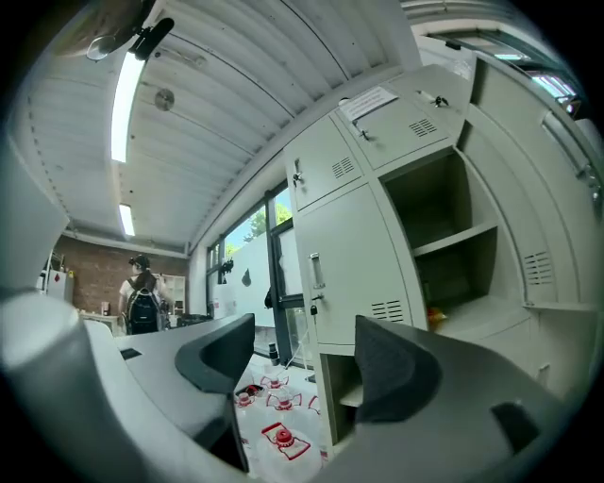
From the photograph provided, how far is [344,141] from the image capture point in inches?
17.53

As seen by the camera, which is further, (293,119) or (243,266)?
(243,266)

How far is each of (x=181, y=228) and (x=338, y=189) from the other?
3858 millimetres

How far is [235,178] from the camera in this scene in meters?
1.986

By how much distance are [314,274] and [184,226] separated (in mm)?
3723

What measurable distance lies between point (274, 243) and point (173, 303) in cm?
361.5

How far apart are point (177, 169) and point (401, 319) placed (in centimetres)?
266.1

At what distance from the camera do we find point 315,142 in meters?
0.540

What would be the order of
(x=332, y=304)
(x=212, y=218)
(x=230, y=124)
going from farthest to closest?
(x=212, y=218)
(x=230, y=124)
(x=332, y=304)

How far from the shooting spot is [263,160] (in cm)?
161.6

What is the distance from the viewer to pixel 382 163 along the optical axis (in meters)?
0.349

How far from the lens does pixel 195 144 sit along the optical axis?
4.303ft

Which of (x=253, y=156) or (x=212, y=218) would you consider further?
(x=212, y=218)

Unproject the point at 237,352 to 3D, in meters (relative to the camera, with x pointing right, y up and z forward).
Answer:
(-0.036, -0.060, 0.065)

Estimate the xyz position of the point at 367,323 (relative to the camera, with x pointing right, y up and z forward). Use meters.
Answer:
(0.040, -0.047, 0.075)

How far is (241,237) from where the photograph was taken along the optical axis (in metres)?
2.373

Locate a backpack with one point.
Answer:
(142, 307)

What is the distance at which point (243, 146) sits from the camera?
1545 millimetres
